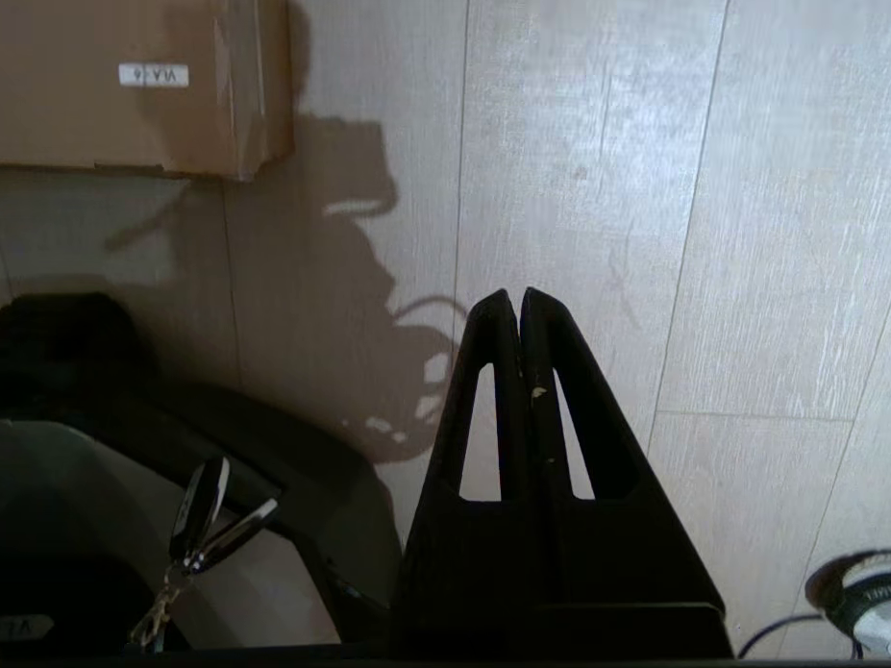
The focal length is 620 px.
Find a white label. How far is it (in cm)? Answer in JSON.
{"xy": [136, 72], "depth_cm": 36.3}
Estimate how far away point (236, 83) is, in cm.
37.8
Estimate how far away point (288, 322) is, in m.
0.587
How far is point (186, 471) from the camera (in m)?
0.355
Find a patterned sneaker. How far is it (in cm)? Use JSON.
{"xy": [888, 594], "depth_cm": 64.0}
